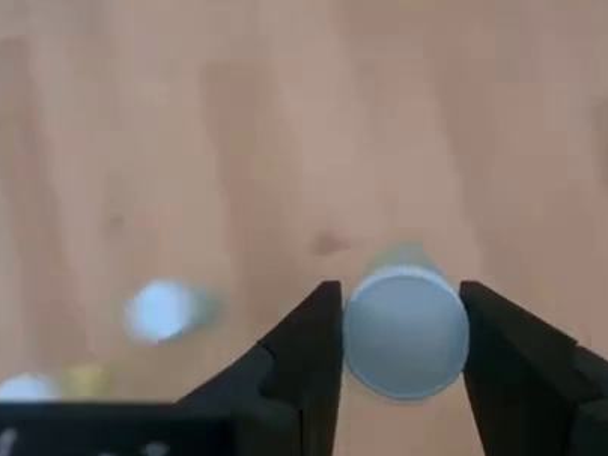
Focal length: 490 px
Estimate the distance between the camera and the white cap at <405, 333>. (Unit: centimeters) No need to be exact.

9cm

How far away from the viewer does the surface at <577, 143> sit? (Unit: centimeters) No need to be exact.

30cm

depth of the surface at <152, 50>
(Unit: centimeters) No need to be exact.

32cm

Could you tell me how far apart the white cap at <405, 333> and the surface at <152, 50> really are? (Unit: centimeters) No need to be exact.

28cm

